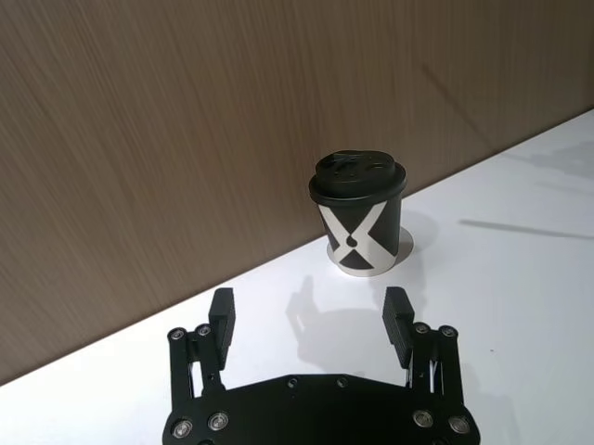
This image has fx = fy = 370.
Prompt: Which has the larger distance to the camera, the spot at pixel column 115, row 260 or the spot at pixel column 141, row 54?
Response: the spot at pixel column 115, row 260

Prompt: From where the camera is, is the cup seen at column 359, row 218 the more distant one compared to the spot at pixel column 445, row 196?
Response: no

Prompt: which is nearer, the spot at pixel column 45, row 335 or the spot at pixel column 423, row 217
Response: the spot at pixel column 45, row 335

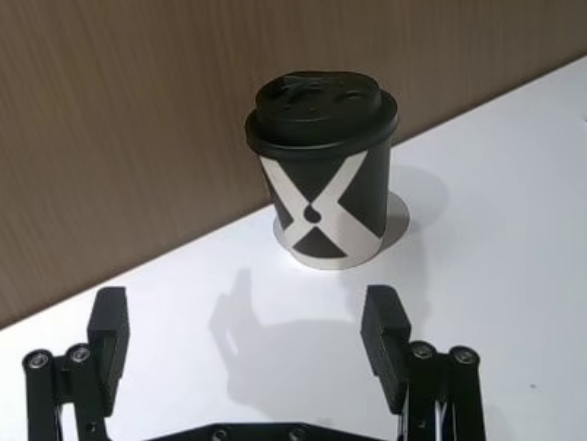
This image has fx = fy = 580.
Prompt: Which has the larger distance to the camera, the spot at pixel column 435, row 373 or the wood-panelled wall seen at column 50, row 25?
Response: the wood-panelled wall seen at column 50, row 25

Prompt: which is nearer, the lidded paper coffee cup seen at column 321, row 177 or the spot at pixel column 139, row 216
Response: the lidded paper coffee cup seen at column 321, row 177

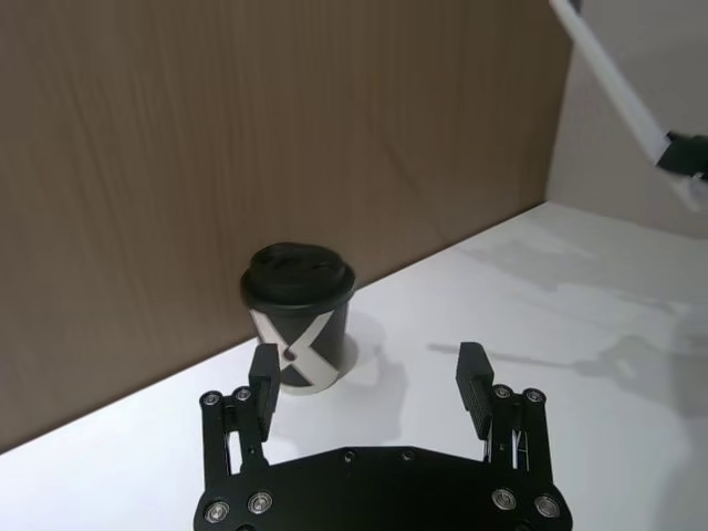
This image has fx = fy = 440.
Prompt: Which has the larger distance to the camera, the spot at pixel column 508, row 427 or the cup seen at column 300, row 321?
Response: the cup seen at column 300, row 321

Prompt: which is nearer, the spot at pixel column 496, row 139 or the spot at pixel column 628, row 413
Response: the spot at pixel column 628, row 413

